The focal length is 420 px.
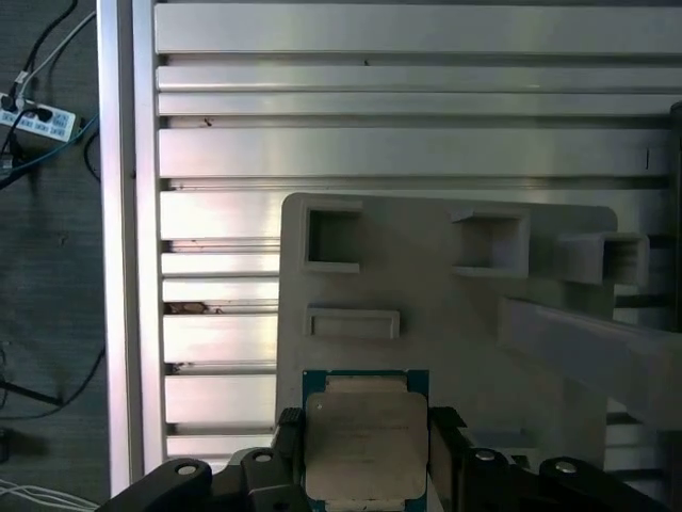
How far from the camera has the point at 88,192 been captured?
1.074 m

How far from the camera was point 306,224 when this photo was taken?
23.0 cm

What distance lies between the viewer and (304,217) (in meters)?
0.230

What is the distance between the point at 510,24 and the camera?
0.272m

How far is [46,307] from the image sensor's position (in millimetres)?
1086

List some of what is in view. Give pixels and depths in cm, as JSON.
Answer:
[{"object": "cpu", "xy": [367, 436], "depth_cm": 14.6}]

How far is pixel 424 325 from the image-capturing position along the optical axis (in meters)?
0.270

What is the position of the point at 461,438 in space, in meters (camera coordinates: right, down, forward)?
(0.037, 0.054, 0.127)

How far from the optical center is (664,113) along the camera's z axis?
0.276 metres

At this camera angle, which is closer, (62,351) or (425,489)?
(425,489)

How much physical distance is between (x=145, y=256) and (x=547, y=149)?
27.1cm

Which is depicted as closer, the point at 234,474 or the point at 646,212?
the point at 234,474

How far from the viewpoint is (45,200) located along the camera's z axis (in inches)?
42.22

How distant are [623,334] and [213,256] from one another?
0.223m

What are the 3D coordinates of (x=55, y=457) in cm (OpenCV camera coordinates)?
(-75.3, 51.7, 110.9)

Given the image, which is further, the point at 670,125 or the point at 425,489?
the point at 670,125

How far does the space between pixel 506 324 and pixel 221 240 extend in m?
0.190

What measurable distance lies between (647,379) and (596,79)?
22.1cm
